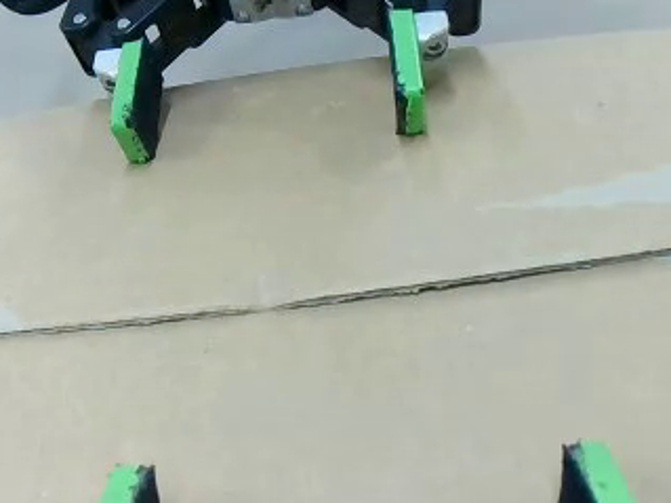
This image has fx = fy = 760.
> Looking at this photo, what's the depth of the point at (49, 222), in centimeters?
Around 23.5cm
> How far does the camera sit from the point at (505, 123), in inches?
Around 9.6in
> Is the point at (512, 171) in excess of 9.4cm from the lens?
Yes
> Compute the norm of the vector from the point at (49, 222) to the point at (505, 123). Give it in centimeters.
Around 15.3cm
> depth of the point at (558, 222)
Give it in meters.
Around 0.208m
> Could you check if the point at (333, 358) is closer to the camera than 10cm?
No
